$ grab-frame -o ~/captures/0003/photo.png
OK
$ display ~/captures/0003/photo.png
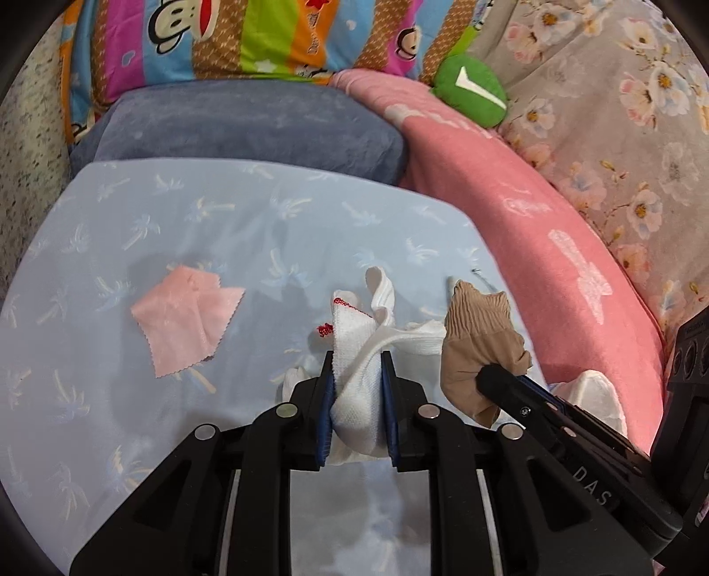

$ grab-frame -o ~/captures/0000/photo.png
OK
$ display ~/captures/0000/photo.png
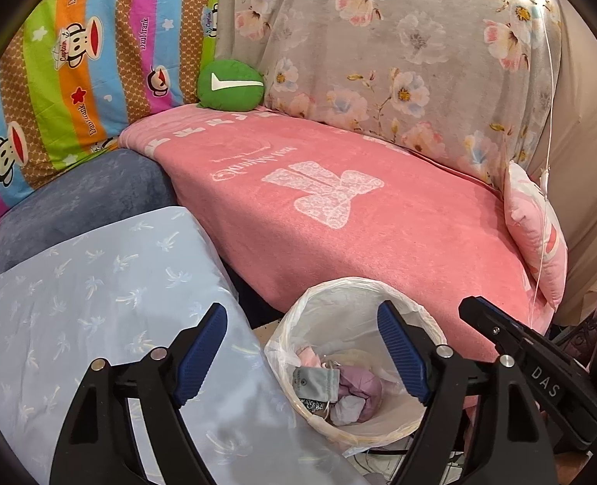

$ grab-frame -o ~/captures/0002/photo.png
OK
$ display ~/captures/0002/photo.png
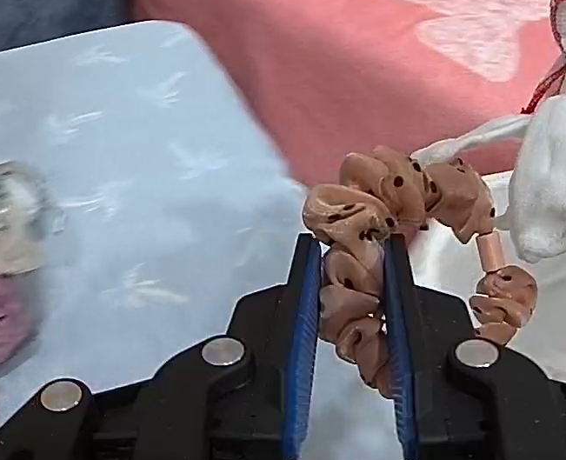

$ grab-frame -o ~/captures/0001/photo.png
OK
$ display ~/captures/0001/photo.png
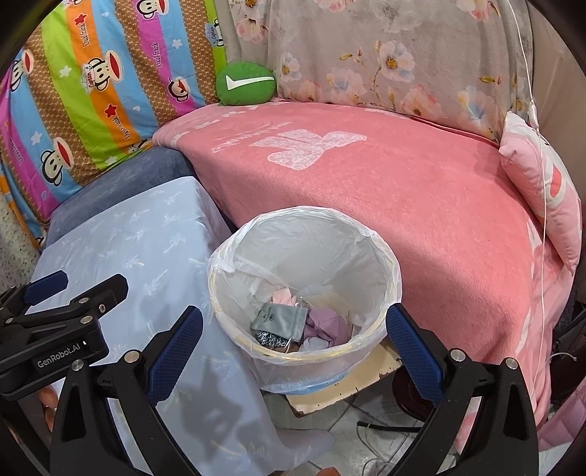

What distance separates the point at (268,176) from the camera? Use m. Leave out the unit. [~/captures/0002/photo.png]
0.420
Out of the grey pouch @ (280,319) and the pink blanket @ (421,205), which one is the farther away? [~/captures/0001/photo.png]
grey pouch
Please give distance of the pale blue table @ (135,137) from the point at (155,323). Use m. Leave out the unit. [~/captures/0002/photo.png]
0.168
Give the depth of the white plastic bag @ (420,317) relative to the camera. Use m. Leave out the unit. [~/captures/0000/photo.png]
0.322
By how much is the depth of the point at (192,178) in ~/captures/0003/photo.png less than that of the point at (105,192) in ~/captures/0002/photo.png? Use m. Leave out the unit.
0.120
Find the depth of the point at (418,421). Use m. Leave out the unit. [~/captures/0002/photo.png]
0.074
